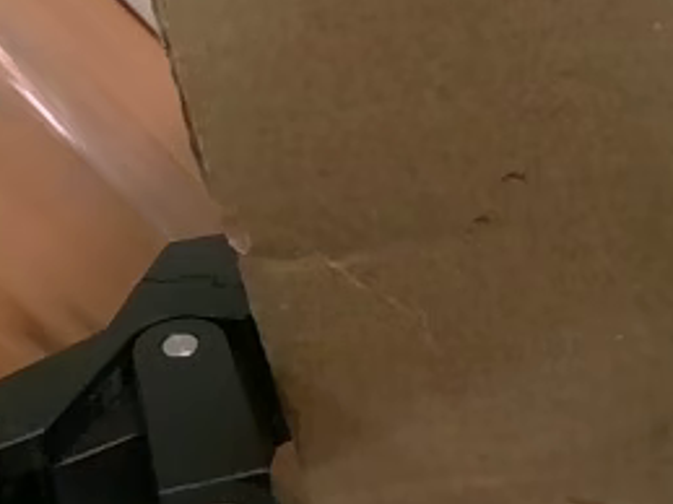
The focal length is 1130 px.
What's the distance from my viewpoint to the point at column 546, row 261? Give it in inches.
Roughly 4.7 in.

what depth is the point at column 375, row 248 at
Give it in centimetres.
Roughly 12.2 cm.

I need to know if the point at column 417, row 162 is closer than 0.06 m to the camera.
No.

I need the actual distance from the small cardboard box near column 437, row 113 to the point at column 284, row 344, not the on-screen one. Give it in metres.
Roughly 0.033 m.

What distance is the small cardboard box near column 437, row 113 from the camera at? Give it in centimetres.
Roughly 11.4 cm.

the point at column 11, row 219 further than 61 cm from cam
No.

